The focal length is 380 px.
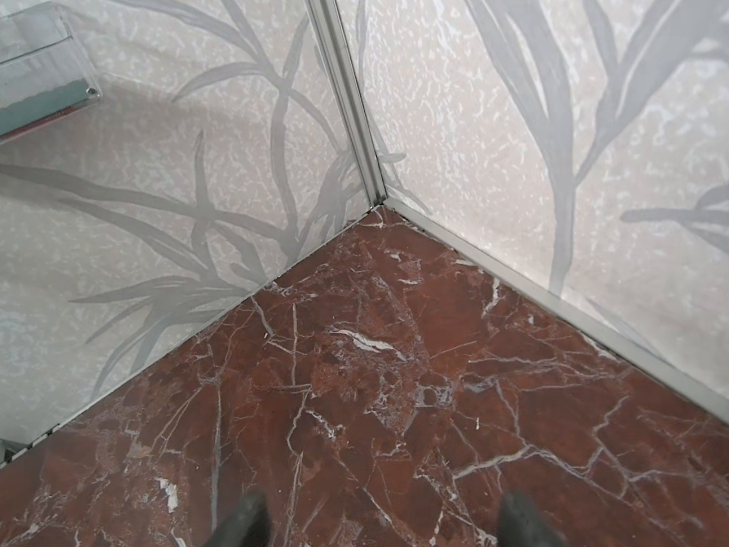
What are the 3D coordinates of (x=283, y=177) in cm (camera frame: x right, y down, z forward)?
(-13.8, -15.2, 66.9)

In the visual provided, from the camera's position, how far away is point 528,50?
0.36 m

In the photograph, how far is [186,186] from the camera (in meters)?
0.59

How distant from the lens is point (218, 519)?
402mm

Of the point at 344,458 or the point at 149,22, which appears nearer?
the point at 344,458

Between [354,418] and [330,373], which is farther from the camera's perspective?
[330,373]

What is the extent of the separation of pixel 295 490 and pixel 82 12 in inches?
21.87

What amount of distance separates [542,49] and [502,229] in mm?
221

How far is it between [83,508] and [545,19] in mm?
691

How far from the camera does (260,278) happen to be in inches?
28.58

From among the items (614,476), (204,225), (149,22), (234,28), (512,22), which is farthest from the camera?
(204,225)

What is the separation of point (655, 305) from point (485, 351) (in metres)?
0.18

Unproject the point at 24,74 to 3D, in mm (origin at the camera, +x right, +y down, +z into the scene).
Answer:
(-380, -208, 451)

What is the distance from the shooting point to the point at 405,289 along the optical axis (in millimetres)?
550

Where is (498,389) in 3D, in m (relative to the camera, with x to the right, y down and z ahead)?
(0.147, 0.120, 0.408)

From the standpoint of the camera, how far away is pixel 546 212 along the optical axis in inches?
17.11

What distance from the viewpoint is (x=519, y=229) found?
48.9 centimetres

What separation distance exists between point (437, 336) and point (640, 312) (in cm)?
22.2

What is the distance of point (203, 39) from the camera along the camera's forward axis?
52.8 centimetres

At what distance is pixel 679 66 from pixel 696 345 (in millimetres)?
244

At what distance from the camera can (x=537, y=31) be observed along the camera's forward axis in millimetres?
339

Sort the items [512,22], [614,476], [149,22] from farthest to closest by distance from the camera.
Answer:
[149,22] → [512,22] → [614,476]

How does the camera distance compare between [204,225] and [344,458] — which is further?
[204,225]
